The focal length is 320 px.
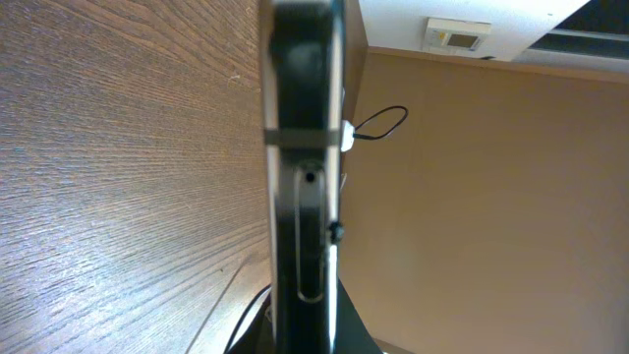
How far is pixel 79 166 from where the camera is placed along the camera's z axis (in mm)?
143

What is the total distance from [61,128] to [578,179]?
39.36 inches

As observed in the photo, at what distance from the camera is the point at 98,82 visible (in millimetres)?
144

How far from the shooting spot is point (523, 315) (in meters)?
0.810

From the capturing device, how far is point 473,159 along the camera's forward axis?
83.8 centimetres

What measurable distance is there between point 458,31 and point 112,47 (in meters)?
0.680

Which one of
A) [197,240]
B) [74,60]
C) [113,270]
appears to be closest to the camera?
[74,60]

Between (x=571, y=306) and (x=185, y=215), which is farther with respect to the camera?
(x=571, y=306)

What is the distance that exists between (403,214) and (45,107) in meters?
0.840

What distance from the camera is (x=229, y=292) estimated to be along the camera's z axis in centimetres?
33.4

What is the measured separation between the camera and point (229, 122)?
261mm

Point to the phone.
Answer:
[300, 197]

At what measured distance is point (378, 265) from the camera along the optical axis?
894 mm

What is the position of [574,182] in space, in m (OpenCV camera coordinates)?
(0.644, 0.012, 0.784)

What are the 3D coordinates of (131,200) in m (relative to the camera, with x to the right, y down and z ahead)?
(-0.103, 0.013, 0.177)

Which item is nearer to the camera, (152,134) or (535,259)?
(152,134)

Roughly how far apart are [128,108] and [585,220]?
0.991 meters

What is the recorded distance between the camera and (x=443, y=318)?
85.2 cm
